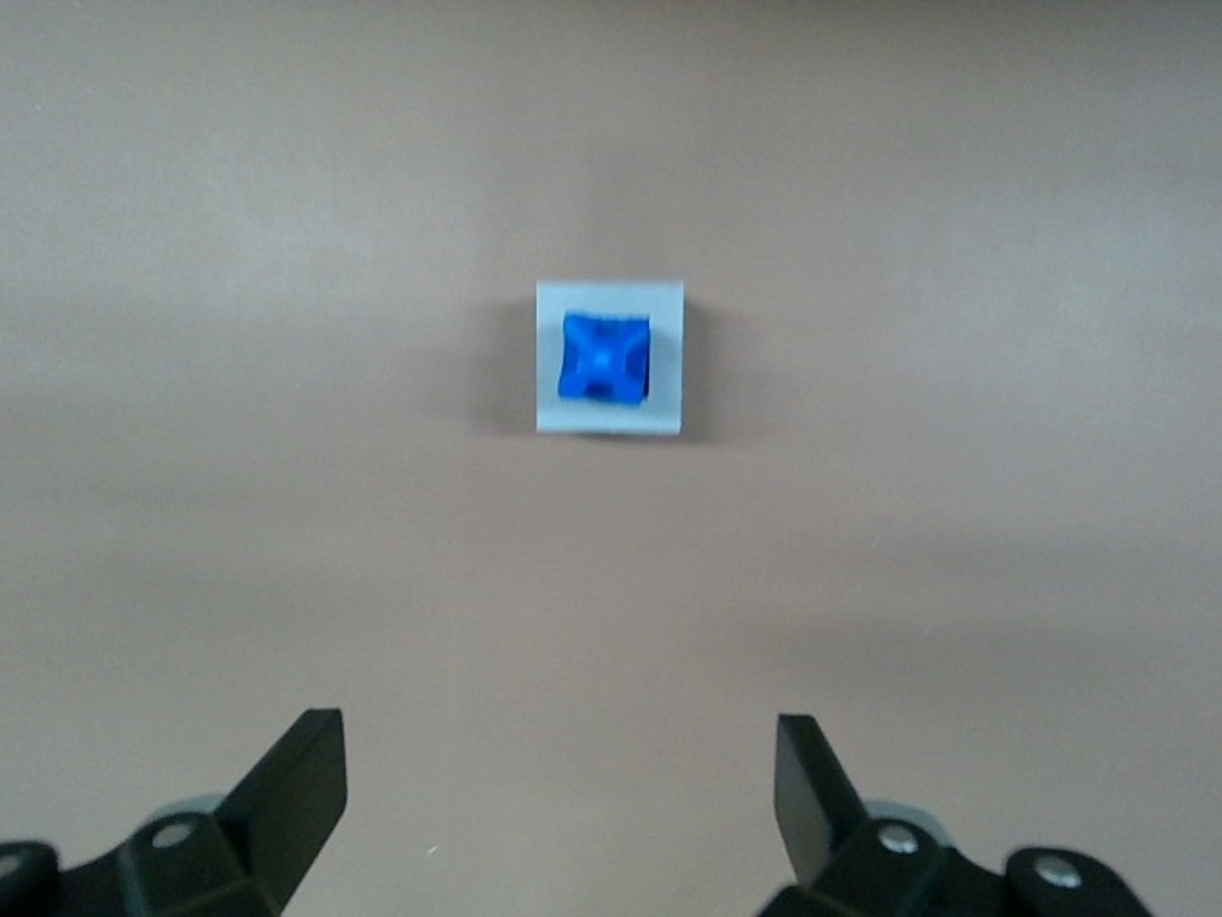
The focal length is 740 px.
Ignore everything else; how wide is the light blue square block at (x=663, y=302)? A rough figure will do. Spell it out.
Nine centimetres
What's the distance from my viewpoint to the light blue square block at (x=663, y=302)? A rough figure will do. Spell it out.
Forty-five centimetres
